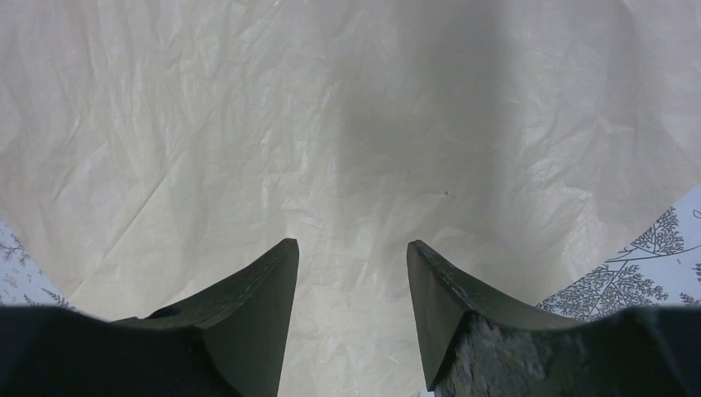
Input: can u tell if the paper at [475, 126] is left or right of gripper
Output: My answer: right.
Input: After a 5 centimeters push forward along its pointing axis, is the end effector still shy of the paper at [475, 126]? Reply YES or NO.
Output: YES
